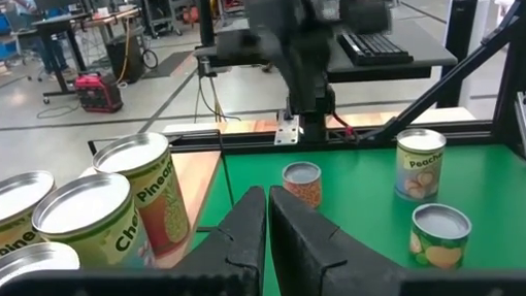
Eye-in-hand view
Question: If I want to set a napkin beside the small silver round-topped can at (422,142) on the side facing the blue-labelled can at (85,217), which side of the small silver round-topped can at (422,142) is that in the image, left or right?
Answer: Left

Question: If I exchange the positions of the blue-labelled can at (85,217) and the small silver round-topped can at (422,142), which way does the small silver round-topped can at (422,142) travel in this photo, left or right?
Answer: Left

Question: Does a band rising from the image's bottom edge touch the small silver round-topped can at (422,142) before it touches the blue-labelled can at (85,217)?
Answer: No

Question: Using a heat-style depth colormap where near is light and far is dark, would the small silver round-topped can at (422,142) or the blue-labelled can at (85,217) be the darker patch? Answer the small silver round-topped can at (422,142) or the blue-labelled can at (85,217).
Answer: The small silver round-topped can

